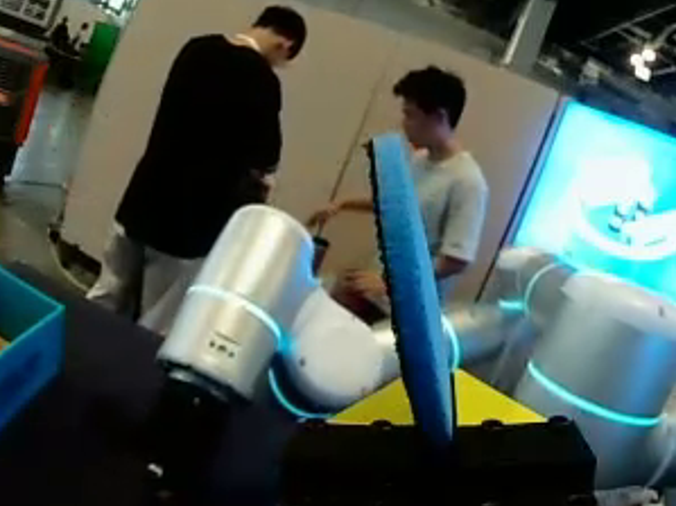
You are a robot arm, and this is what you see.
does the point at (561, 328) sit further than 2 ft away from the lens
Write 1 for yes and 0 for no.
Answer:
0
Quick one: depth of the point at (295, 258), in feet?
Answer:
approximately 1.5 ft
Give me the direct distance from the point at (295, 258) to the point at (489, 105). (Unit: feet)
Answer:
approximately 6.0 ft
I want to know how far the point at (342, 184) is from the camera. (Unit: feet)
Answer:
approximately 7.4 ft
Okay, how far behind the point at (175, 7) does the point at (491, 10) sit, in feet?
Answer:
approximately 13.3 ft
